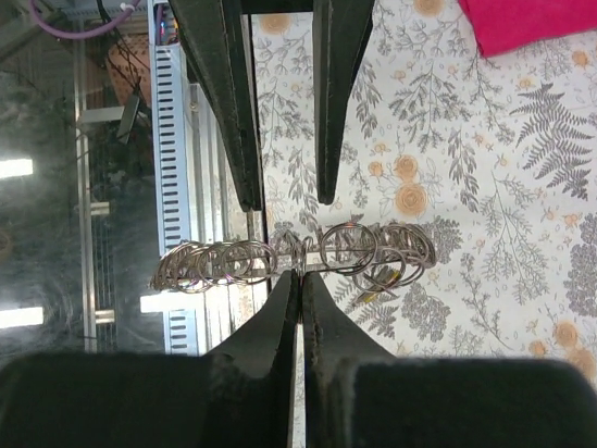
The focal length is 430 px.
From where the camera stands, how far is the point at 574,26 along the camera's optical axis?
52.8 centimetres

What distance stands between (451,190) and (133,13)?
471mm

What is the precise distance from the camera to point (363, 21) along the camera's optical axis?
0.11m

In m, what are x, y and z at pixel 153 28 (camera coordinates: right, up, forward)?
(-0.188, 0.254, 0.549)

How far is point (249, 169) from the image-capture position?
13.5 cm

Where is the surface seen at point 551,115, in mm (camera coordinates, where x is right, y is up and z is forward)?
(324, 138, 534)

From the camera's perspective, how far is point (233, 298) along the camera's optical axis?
0.52m

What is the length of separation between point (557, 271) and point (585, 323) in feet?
0.24

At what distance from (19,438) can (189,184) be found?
0.52 meters

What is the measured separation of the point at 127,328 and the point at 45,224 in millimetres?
168

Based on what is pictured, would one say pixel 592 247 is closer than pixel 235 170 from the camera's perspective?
No

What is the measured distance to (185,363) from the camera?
0.112 feet

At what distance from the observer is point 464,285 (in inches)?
20.49

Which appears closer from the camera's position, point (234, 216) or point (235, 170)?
point (235, 170)

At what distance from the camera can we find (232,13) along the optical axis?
11.2 centimetres

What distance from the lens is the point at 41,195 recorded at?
1.753 feet
